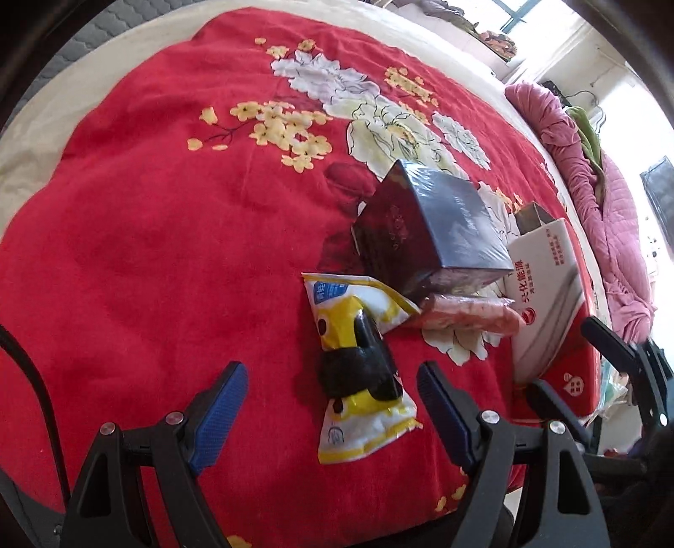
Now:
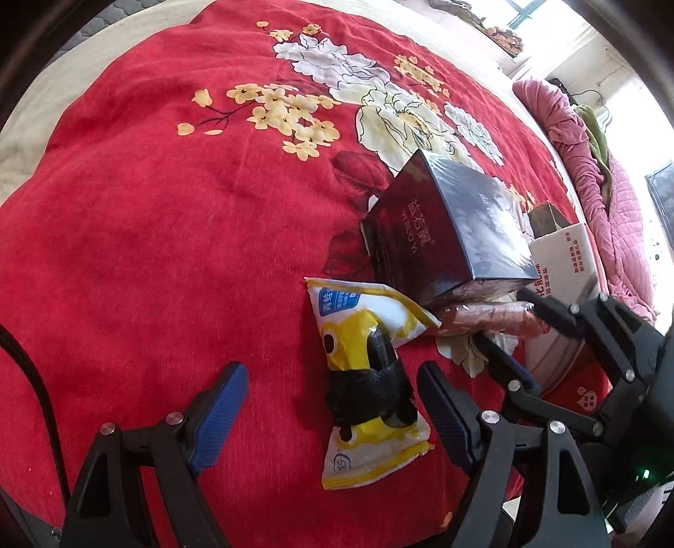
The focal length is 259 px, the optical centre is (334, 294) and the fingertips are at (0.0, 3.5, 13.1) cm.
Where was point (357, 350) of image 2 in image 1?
[346, 331]
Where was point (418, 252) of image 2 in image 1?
[399, 249]
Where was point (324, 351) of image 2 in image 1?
[318, 334]
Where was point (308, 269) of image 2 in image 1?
[304, 265]
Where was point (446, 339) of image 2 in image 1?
[432, 331]
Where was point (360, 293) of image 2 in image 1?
[348, 284]
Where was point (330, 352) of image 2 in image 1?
[323, 334]
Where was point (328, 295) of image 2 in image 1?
[321, 286]
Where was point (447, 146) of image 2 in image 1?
[433, 154]
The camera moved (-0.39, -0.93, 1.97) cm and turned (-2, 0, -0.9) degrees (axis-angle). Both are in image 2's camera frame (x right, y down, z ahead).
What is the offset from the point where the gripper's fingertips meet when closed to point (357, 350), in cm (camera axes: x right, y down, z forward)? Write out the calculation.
In image 1: (346, 331)
Lens distortion: small
With the camera's turn undone = (346, 331) rotated by (2, 0, 0.9) degrees = (345, 322)
Parallax in y = 322 - 350 = -28 px
Pixels from centre = 322 - 294 = 28 px
Depth = (focal length * move down - pixels from centre * move ahead) / parallax = (259 * (-0.93) - 28 * 1.97) / (-28) = (-240.87 - 55.16) / (-28) = -296.03 / (-28) = 10.6 cm
Right of the camera = (x - centre x) * depth / focal length = (357 - 334) * 10.6 / 259 = 0.9 cm
Down from the camera = (y - centre y) * depth / focal length = (350 - 294) * 10.6 / 259 = 2.3 cm
From the fingertips = (right, down, depth) - fingertips = (0.9, 2.3, 10.6) - (0.0, 3.5, 13.1) = (0.9, -1.2, -2.5) cm
Would closing now pinch that exact spot? maybe
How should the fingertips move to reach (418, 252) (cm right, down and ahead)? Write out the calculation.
In image 1: (399, 249)
Lens distortion: too large to triangulate
Depth ≈ 11.8 cm
Right of the camera ≈ 4.0 cm
Down from the camera ≈ -2.0 cm
From the fingertips = (right, down, depth) - fingertips = (4.0, -2.0, 11.8) - (0.0, 3.5, 13.1) = (4.0, -5.5, -1.3) cm
Would closing now pinch that exact spot? no
